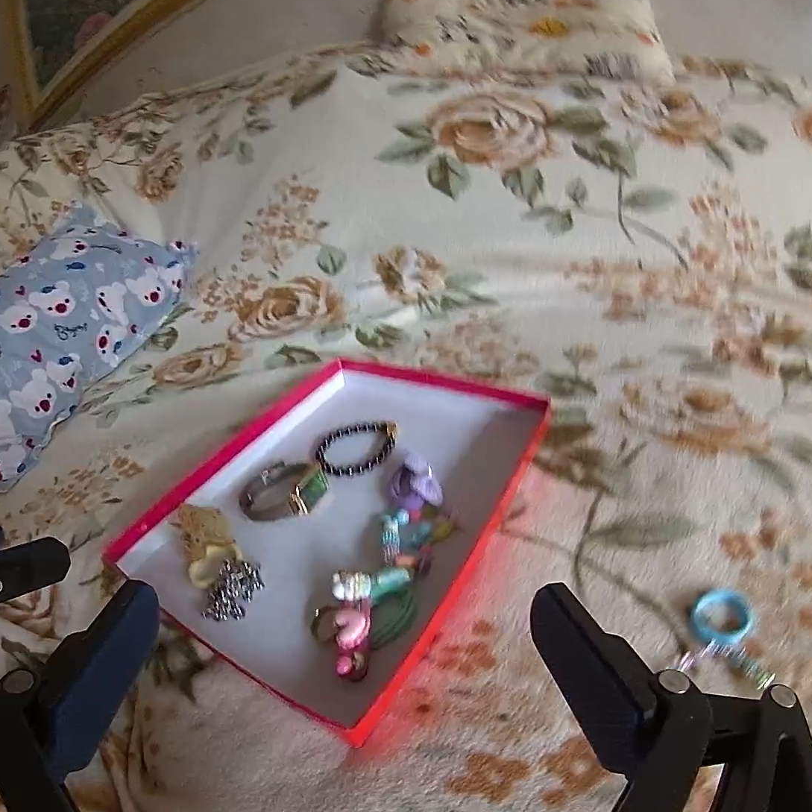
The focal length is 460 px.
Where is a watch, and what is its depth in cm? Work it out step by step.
Location: (284, 491)
Opposite edges: (239, 497), (327, 482)
Apparent size = √((327 - 239)² + (497 - 482)²) = 89 px
Physical size ≈ 6.8 cm
Depth = focal length · physical size / apparent size = 460 · 6.8 / 89 = 35.1 cm
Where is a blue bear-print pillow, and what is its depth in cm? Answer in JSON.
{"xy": [10, 363], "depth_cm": 51.5}
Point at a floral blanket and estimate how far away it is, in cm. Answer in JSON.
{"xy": [686, 262], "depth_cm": 41.7}
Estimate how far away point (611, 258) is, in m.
0.47
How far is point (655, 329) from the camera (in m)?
0.42
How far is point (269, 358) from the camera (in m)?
0.59
